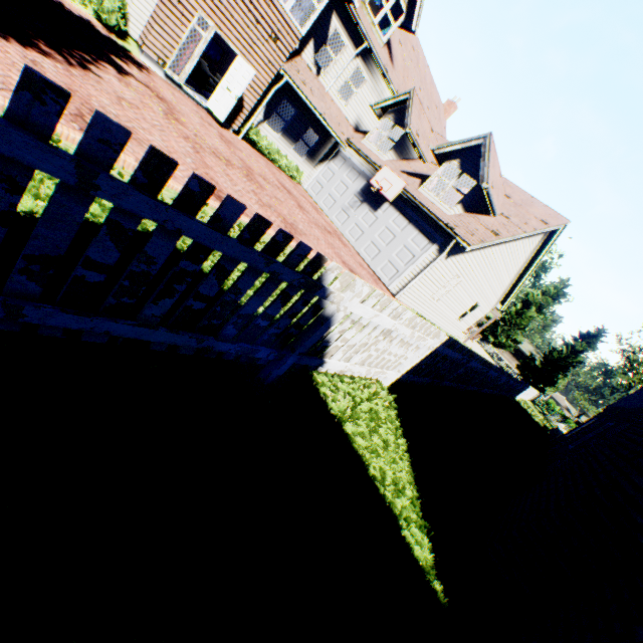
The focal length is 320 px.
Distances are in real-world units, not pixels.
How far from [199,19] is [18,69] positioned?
9586 mm

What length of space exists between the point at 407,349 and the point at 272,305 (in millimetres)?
2857

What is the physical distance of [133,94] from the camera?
25.4 ft

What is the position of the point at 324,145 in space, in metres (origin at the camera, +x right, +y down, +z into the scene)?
(0.14, -9.89, 18.03)

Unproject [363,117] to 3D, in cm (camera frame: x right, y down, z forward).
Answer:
(232, -1138, 1789)

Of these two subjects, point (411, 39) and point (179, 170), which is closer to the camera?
point (179, 170)

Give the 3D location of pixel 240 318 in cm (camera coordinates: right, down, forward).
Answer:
(-62, -2, 247)

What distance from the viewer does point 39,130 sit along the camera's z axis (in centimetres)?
117

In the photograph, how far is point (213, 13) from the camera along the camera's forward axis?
11.2m

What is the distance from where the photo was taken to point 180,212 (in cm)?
160

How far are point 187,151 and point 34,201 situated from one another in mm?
5227

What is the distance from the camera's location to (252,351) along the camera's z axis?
9.20 ft

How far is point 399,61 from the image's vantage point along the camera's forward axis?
18016mm

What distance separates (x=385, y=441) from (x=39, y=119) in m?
4.03

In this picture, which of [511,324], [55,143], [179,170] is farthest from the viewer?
[511,324]

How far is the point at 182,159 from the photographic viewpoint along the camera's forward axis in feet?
22.8

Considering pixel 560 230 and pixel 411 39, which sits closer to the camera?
pixel 560 230

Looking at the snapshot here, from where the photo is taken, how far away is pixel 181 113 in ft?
32.8

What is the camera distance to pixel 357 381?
4.80 meters

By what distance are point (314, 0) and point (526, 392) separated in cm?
2832

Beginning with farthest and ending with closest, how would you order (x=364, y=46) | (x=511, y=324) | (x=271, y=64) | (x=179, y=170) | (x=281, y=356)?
(x=511, y=324) > (x=364, y=46) > (x=271, y=64) > (x=179, y=170) > (x=281, y=356)

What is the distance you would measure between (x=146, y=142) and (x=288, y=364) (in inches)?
229

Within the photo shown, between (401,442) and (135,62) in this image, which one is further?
(135,62)
